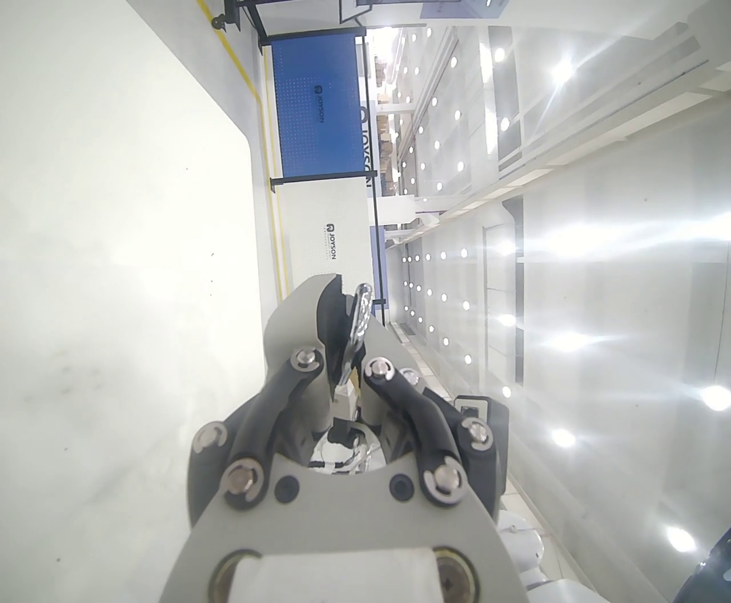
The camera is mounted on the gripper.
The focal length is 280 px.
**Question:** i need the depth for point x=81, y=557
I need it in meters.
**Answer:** 0.194 m.

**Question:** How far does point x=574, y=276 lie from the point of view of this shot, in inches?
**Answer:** 156.3 in.

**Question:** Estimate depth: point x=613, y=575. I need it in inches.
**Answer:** 128.7 in.

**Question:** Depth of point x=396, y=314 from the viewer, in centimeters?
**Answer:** 746.8 cm.

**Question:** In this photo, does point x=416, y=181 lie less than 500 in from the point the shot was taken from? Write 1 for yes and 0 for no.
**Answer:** 1

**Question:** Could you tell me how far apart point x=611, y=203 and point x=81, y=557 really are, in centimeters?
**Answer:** 511.9 cm.

